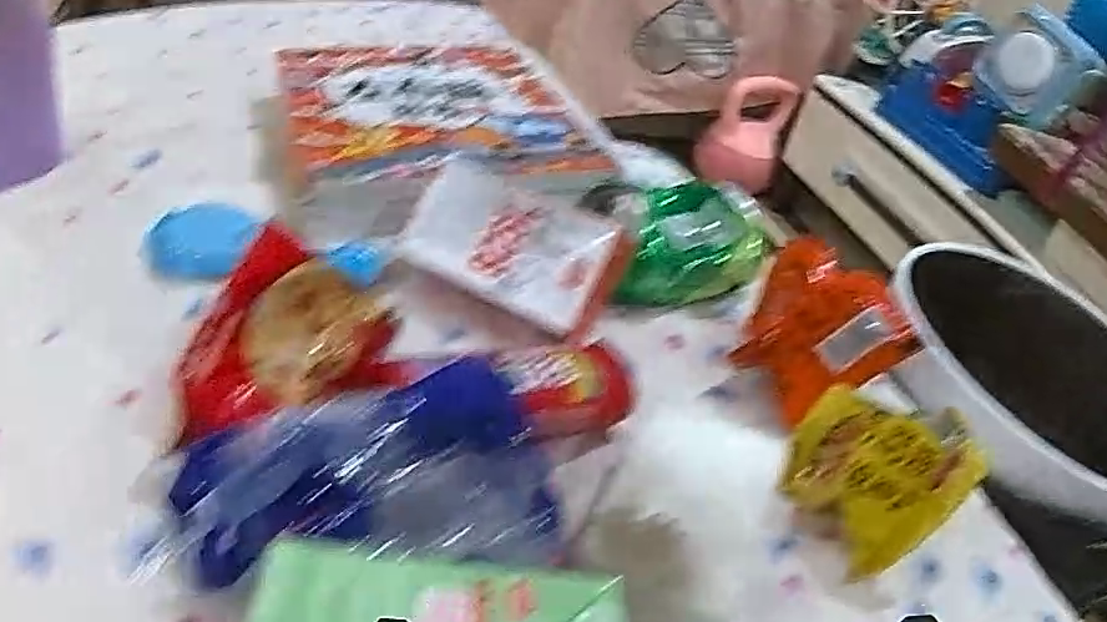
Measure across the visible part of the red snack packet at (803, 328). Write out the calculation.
Real span: about 6.6 cm
Edge pixels: (742, 366), (882, 279)
Span in the image = sqrt((882 - 742)^2 + (366 - 279)^2) = 165 px
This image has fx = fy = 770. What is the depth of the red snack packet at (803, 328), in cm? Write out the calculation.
Depth = focal length * real span / span in the image = 770 * 6.6 / 165 = 30.8 cm
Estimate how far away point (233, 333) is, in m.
0.202
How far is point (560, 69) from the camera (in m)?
1.303
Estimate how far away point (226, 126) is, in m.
0.364
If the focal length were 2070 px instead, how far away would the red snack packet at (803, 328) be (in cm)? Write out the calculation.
Depth = focal length * real span / span in the image = 2070 * 6.6 / 165 = 82.8 cm
